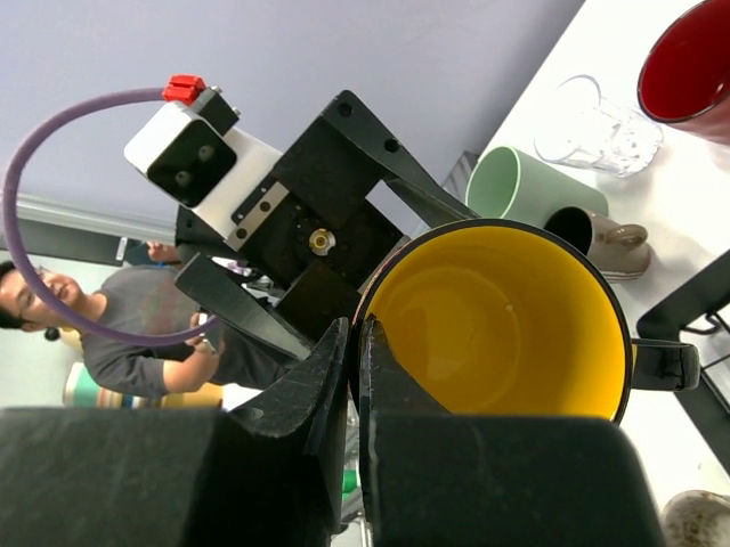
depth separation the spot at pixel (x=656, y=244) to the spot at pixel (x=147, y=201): 34.9 centimeters
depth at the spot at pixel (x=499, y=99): 68.0 centimeters
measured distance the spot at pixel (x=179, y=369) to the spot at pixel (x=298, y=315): 88.9 centimeters
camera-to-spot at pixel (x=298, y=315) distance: 25.9 centimeters
